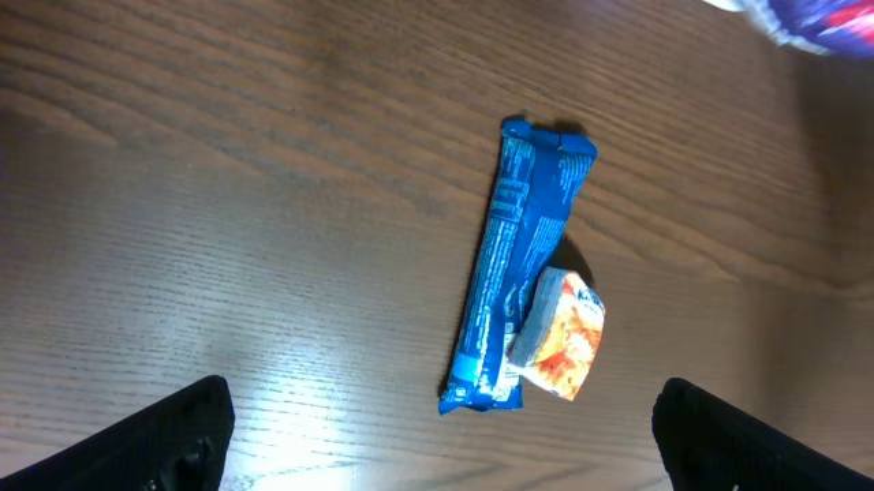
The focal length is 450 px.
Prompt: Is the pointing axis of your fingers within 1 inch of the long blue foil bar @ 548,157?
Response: Nope.

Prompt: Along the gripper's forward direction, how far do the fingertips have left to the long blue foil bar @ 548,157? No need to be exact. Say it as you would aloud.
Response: Eight inches.

